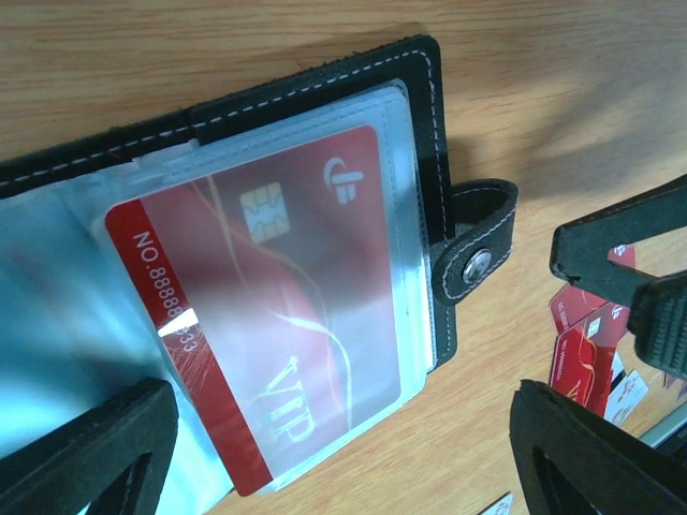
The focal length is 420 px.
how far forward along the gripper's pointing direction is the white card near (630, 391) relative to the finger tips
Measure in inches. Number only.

5.7

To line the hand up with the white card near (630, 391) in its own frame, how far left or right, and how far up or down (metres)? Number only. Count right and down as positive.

(0.193, 0.134)

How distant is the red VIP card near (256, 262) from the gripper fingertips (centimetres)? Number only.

3.8

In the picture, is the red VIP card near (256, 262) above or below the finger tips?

above

